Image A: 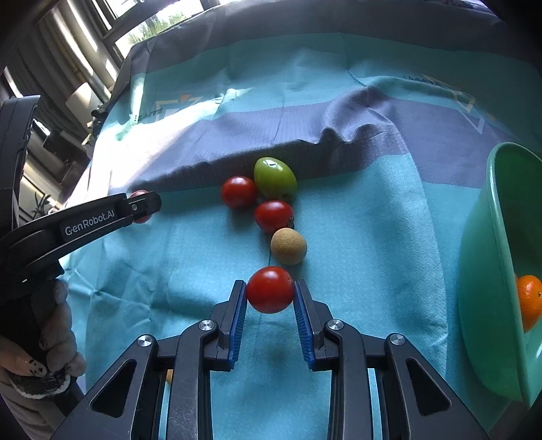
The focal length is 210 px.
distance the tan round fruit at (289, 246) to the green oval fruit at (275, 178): 58 millimetres
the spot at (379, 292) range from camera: 124 millimetres
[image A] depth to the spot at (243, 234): 179 millimetres
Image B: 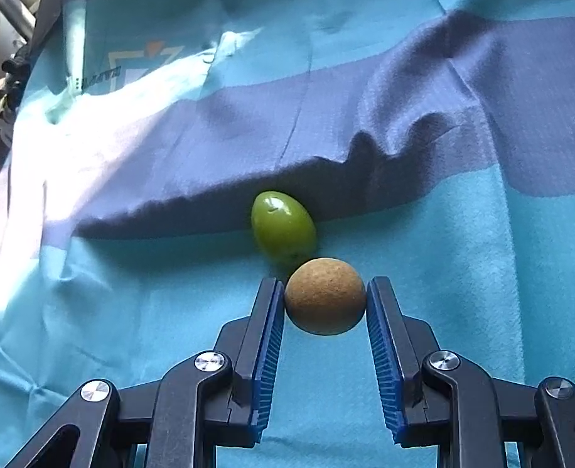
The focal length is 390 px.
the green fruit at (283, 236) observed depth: 207 millimetres
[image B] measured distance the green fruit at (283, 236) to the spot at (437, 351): 132 millimetres
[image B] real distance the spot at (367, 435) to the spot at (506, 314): 84 millimetres
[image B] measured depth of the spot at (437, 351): 83 millimetres
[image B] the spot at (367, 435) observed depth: 161 millimetres
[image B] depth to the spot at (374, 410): 165 millimetres
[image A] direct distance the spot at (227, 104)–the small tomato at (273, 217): 257 millimetres
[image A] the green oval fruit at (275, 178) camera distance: 165 millimetres
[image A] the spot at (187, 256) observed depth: 182 millimetres
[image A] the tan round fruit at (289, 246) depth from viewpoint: 142 millimetres
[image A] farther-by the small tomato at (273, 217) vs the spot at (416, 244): 51 millimetres
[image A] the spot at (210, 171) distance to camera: 197 millimetres
